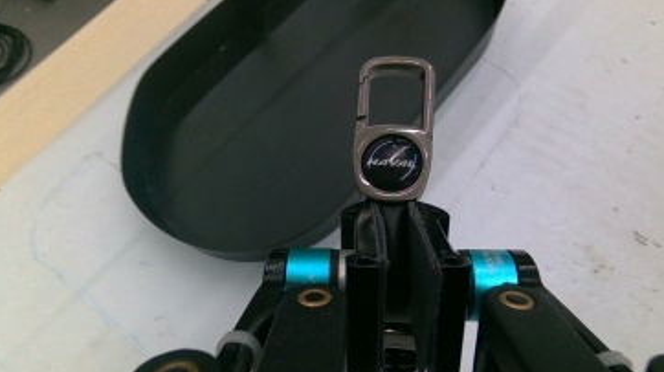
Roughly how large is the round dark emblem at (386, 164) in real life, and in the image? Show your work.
Physical span ~ 1.3 cm
Endpoints: (362, 164), (420, 164)
Span in the image = 420 - 362 = 58 px
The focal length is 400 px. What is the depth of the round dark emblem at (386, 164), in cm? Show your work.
Distance = focal length * physical span / span in the image = 400 * 1.3 / 58 = 9.0 cm
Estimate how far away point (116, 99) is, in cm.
27.8
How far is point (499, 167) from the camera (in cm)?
25.2
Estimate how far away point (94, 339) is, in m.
0.227
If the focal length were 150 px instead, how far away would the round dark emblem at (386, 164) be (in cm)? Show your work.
Distance = focal length * physical span / span in the image = 150 * 1.3 / 58 = 3.4 cm
